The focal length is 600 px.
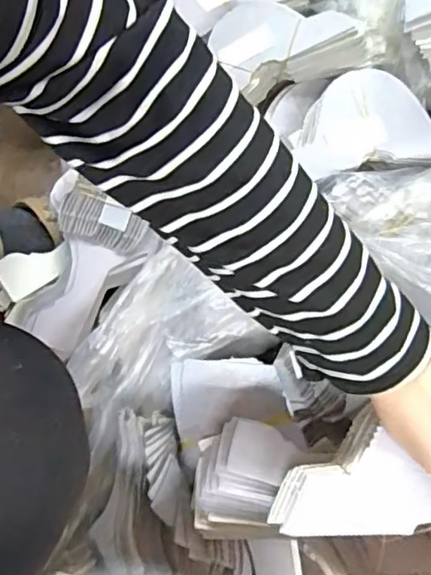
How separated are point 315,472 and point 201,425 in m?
0.119

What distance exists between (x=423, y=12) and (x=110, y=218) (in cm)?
29.8

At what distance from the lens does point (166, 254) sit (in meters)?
0.480

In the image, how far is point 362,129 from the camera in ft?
1.647

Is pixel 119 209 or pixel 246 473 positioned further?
pixel 119 209

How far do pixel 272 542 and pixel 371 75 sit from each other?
1.222 ft

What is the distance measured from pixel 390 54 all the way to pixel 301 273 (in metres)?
0.338

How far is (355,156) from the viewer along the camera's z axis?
1.661ft

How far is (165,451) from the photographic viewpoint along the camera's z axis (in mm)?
473

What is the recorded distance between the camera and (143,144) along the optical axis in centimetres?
28.1

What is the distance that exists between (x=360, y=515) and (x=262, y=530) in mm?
81

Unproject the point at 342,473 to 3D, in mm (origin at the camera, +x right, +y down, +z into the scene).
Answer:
(76, 109, 375)

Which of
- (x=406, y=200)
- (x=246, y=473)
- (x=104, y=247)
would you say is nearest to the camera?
(x=246, y=473)

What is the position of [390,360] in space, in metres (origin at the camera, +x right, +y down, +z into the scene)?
(0.099, 0.039, 0.343)

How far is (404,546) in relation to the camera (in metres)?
0.402

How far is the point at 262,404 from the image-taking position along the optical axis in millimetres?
473

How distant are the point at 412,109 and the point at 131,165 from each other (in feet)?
1.015

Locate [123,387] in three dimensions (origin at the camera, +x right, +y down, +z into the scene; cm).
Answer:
(-7.5, 7.9, 51.1)

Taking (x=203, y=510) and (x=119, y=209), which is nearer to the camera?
(x=203, y=510)

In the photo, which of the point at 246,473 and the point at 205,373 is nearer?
the point at 246,473

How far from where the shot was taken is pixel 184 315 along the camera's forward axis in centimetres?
49.8

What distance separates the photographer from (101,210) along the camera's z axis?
495 millimetres

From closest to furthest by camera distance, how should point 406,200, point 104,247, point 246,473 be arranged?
point 246,473
point 406,200
point 104,247
